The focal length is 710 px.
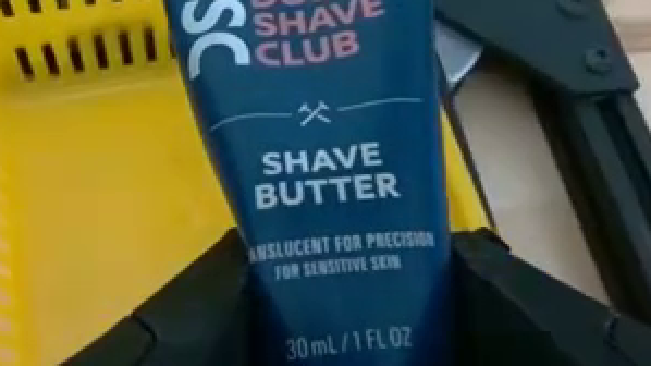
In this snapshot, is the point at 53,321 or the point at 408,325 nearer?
the point at 408,325

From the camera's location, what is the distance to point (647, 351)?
71mm

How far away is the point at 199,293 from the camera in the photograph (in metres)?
0.081

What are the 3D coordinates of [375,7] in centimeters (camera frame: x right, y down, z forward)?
(0.6, -2.1, 8.3)

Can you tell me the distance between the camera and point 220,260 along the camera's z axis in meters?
0.092

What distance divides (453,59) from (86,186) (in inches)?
4.37

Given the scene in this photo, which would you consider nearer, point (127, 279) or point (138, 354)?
point (138, 354)

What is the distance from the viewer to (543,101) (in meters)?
0.221

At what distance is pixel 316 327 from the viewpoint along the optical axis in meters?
0.085

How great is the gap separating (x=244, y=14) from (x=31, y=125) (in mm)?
130

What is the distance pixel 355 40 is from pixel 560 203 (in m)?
0.148

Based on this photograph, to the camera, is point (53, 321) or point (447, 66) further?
point (447, 66)

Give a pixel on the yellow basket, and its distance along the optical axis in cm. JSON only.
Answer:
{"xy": [31, 175], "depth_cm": 18.6}

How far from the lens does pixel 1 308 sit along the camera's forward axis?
16.3cm

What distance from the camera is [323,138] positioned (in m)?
0.085

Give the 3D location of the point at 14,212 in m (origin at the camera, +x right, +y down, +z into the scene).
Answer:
(-0.082, 0.008, 0.180)

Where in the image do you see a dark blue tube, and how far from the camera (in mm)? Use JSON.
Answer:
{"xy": [305, 112], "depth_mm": 84}

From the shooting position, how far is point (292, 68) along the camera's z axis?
3.30 inches

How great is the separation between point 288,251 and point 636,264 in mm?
138
